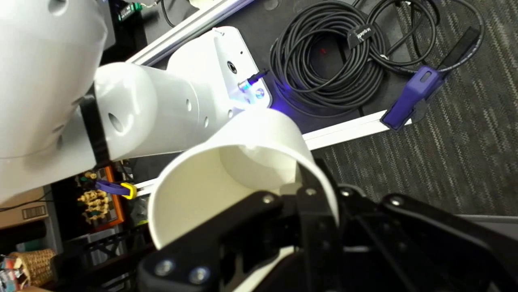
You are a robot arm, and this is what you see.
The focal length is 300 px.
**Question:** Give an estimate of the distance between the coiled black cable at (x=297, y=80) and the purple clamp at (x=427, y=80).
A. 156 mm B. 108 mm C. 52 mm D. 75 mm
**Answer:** A

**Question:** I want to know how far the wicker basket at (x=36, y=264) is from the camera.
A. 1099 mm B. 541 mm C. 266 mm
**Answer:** A

